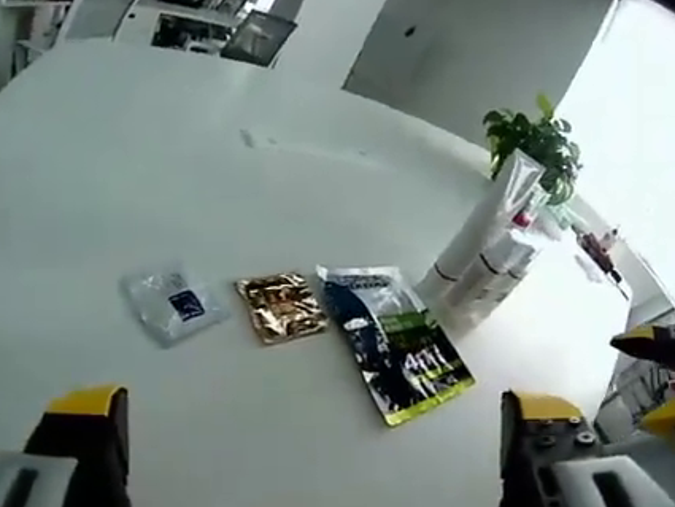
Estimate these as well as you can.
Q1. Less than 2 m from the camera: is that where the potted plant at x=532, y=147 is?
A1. Yes

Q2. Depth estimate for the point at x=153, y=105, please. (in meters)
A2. About 0.436 m

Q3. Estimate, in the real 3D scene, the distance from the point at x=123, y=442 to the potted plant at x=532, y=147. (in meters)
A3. About 1.104 m

